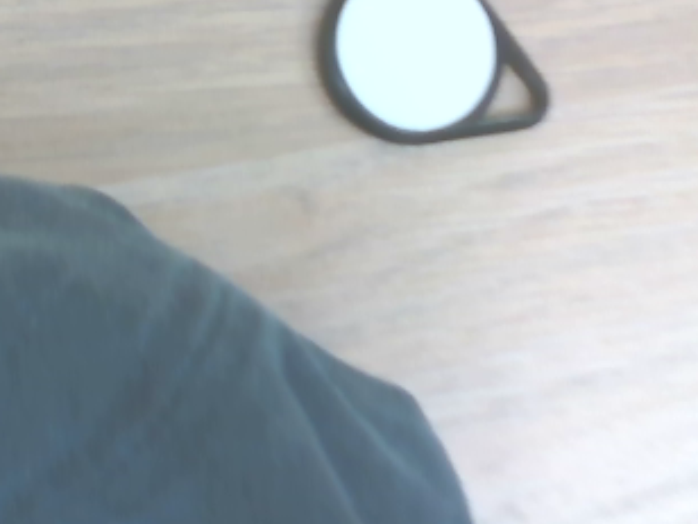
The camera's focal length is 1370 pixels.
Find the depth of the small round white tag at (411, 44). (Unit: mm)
246 mm
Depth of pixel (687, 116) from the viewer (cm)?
26.8 cm
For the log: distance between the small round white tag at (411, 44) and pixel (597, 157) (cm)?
4.2 cm
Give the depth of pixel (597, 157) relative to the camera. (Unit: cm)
26.2 cm
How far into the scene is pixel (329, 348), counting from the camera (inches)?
9.6 in
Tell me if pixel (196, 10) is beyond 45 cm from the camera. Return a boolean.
false
